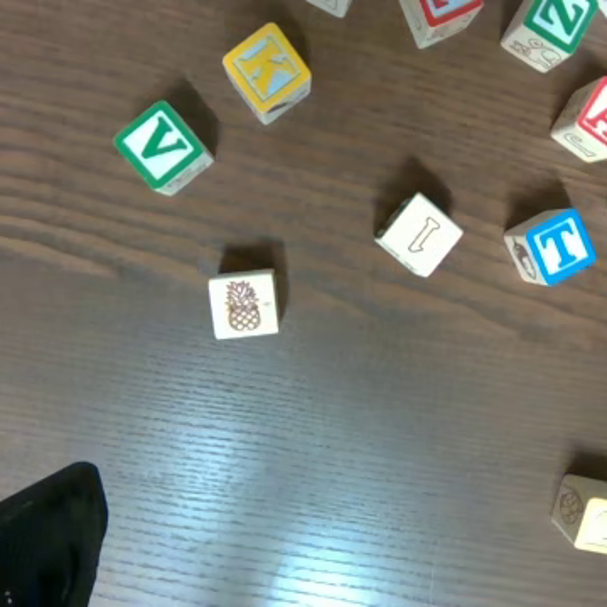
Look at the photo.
> How far is the yellow-topped cube at pixel x=267, y=69 from the tool's pointing line, up or down, in the wrist camera image in inches? Count down as positive.
-2.3
> Would a 5in advance of the TCP along its approach vector fall short of the yellow-topped cube at pixel x=267, y=69?
Yep.
> What's the along-axis gap between the gripper tips and the pineapple block at pixel x=241, y=292 in inches?
6.5
